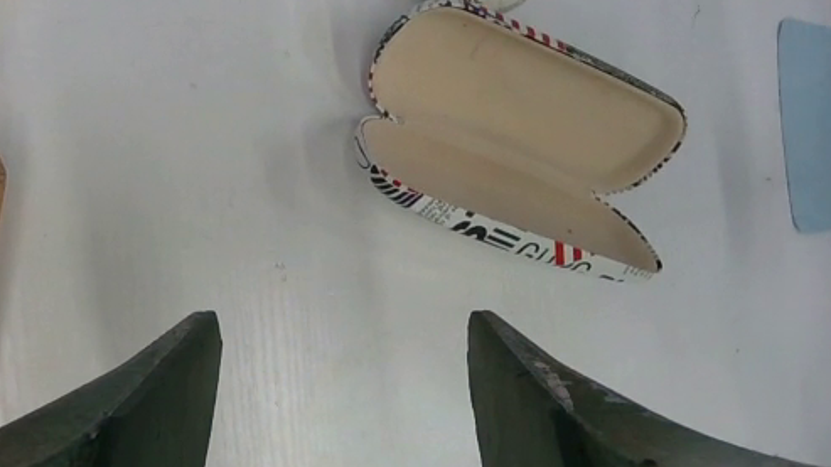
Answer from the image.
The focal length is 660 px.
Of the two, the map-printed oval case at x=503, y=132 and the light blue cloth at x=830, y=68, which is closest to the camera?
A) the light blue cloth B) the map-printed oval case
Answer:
B
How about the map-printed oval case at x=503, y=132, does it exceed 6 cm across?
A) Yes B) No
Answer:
A
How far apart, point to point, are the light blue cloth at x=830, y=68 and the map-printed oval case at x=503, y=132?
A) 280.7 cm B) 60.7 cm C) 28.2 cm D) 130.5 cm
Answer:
C
